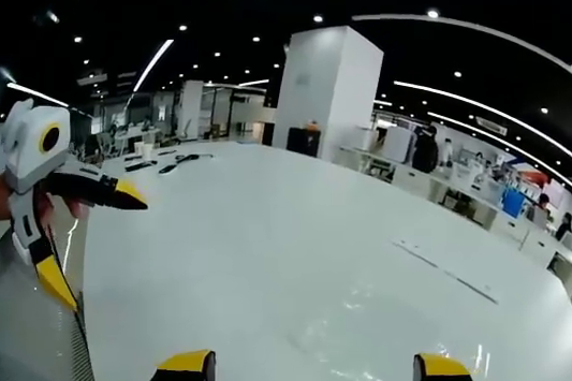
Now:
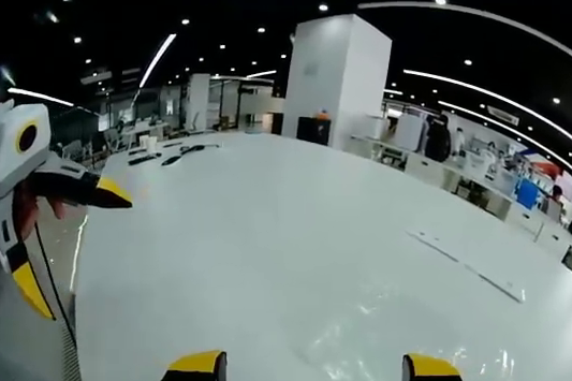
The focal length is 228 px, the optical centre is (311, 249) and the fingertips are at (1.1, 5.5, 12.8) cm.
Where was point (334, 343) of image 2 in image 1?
[323, 335]
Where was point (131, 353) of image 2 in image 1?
[138, 347]
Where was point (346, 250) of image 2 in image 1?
[334, 256]
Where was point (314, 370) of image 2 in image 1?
[307, 359]
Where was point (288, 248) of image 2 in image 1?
[281, 254]
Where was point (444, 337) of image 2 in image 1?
[425, 333]
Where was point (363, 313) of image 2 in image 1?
[349, 310]
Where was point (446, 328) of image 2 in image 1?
[426, 325]
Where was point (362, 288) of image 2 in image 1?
[348, 289]
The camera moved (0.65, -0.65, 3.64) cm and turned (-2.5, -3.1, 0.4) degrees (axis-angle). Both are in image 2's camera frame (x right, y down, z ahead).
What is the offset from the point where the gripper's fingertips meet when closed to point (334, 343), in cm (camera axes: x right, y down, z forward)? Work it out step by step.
Match in image 1: (323, 335)
Lens distortion: small
Without the rotation = (323, 335) rotated by (2.5, 3.1, -0.4) degrees = (336, 324)
Shift in y = 324 - 343 = -19 px
Pixels from centre = 324 - 249 = 75 px
Depth = (focal length × move down - pixels from centre × move ahead) / shift = (228 × (-0.65) - 75 × 3.64) / (-19) = (-148.2 - 273) / (-19) = -421.2 / (-19) = 22.2 cm
Right of the camera ≈ 2.3 cm
Down from the camera ≈ 9.8 cm
Offset = (right, down, depth) - fingertips = (2.3, 9.8, 22.2) - (1.1, 5.5, 12.8) = (1.2, 4.3, 9.4) cm
Would the fingertips close on that exact spot? no
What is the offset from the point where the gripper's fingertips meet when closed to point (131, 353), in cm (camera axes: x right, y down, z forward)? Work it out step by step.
Match in image 1: (138, 347)
Lens distortion: too large to triangulate
Depth ≈ 16.1 cm
Right of the camera ≈ -18.6 cm
Down from the camera ≈ 10.8 cm
Offset = (right, down, depth) - fingertips = (-18.6, 10.8, 16.1) - (1.1, 5.5, 12.8) = (-19.7, 5.3, 3.3) cm
Would the fingertips close on that exact spot? no
